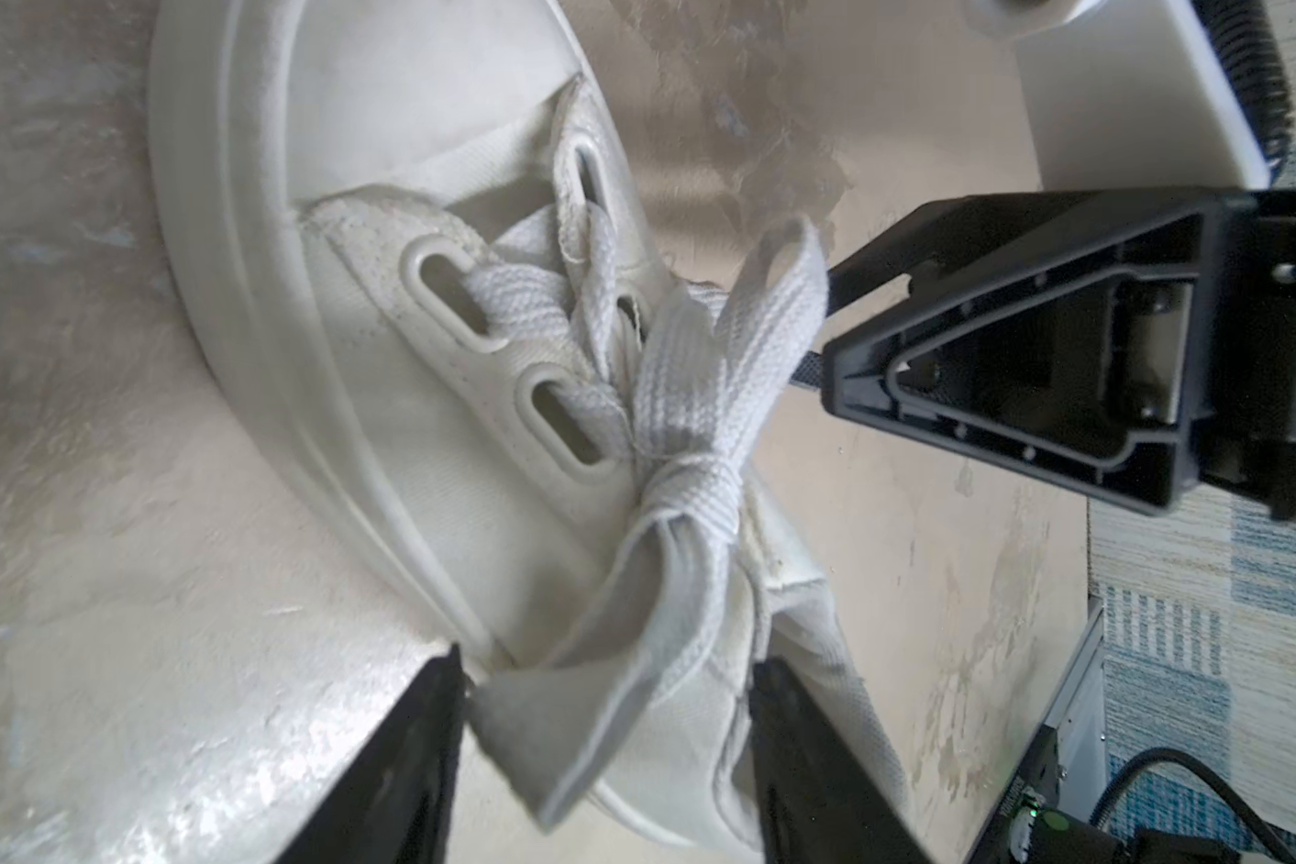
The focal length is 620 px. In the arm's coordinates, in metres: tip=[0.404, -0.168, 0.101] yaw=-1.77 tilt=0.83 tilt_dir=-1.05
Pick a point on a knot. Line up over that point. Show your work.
Knot: at (692, 478)
Where the gripper would land: (601, 698)
Gap right in the picture ≈ 0.025 m
Gap up in the picture ≈ 0.028 m
Picture right, in the arm's axes = (cos(yaw), sin(yaw)) = (cos(-1.77), sin(-1.77)) = (-0.198, -0.980)
Picture up, in the arm's axes = (-sin(yaw), cos(yaw)) = (0.980, -0.198)
Move = gap right * picture right + gap up * picture up = 0.025 * (-0.198, -0.980) + 0.028 * (0.980, -0.198) = (0.022, -0.030) m
Target = tip + move = (0.404, -0.168) + (0.022, -0.030) = (0.426, -0.198) m
Distance to move = sqrt(0.022^2 + (-0.030)^2) = 0.037 m
Lined up before the move (within 0.02 m)? 0.037 >= 0.02, so no
